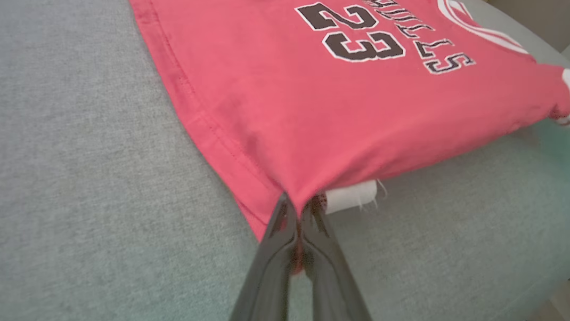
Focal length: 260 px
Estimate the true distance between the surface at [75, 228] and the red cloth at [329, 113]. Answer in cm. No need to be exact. Around 15 cm.
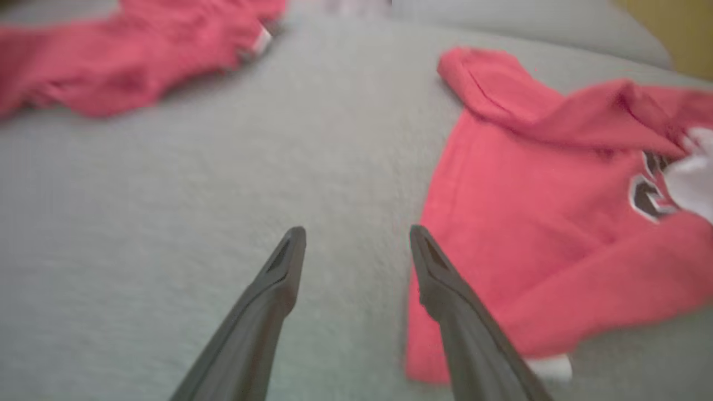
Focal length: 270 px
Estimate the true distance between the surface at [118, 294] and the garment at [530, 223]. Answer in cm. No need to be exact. Around 23 cm.
